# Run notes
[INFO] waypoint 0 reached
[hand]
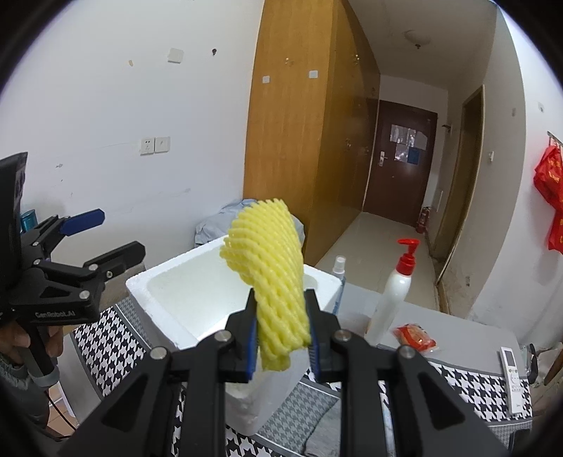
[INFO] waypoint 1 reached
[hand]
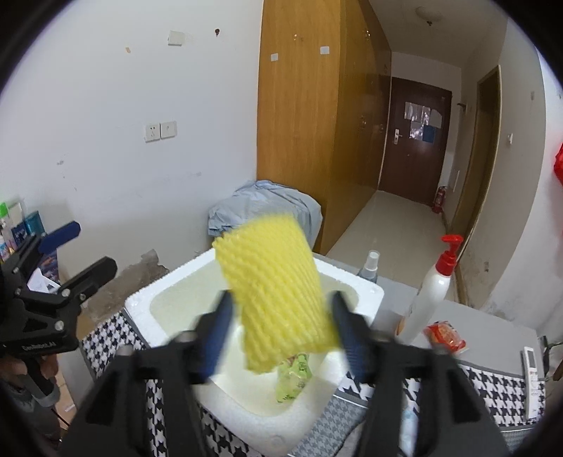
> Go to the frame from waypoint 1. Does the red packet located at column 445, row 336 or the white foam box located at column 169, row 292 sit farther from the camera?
the red packet
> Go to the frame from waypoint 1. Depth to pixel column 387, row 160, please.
10.4 feet
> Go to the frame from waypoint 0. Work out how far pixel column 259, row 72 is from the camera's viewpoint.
4.0 feet
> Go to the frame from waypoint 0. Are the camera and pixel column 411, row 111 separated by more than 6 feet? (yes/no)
yes
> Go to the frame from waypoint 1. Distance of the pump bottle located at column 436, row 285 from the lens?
0.7 feet
